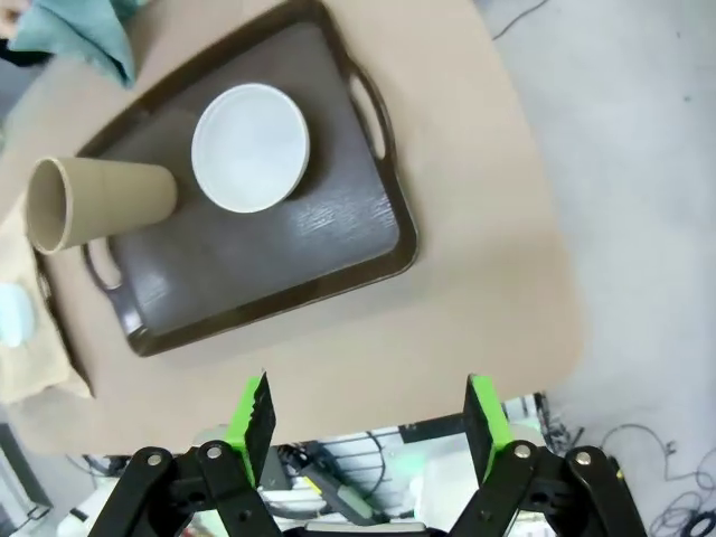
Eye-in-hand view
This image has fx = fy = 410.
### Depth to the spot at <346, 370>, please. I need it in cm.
Close to 42.4 cm.

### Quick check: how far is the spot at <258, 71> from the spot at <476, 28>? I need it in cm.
About 21.8 cm.

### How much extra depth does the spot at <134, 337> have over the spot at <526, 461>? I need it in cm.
Approximately 38.0 cm.

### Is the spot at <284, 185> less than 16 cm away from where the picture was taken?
No.

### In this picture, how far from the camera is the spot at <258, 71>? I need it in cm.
Roughly 37.2 cm.

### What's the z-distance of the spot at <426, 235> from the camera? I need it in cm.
Estimated at 37.3 cm.

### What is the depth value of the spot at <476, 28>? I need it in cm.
Roughly 31.7 cm.

